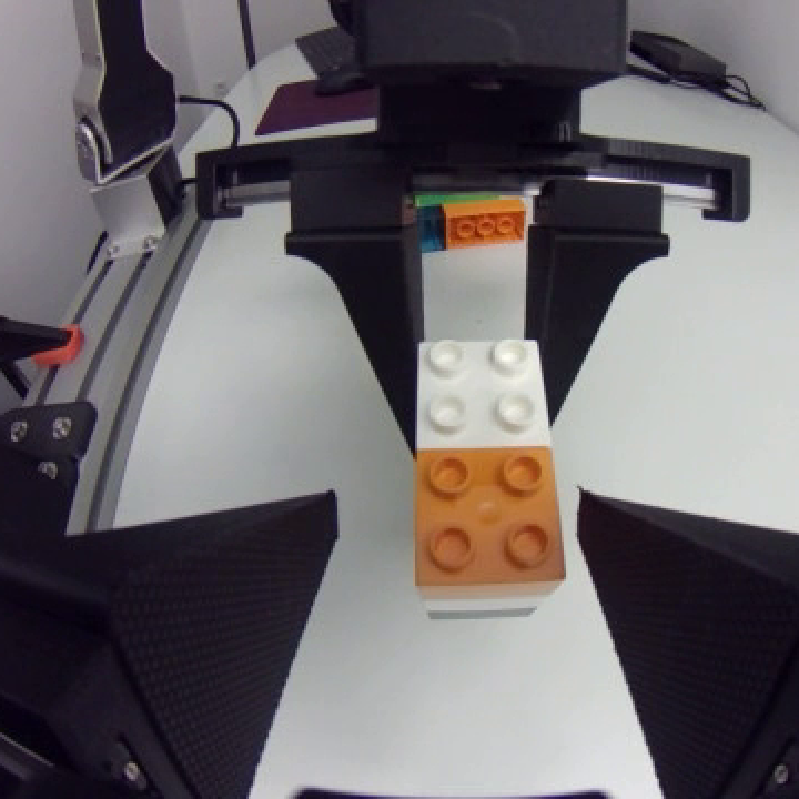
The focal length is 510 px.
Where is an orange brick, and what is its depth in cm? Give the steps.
Position in the image: (487, 489)
Edges: (416, 518), (558, 518)
Size in pixels = 558 - 416 = 142 px
Actual size: about 3.0 cm
Distance = focal length * actual size / size in pixels = 510 * 3.0 / 142 = 10.8 cm
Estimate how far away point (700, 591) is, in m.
0.063
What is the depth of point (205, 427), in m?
0.275
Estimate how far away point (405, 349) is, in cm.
13.5
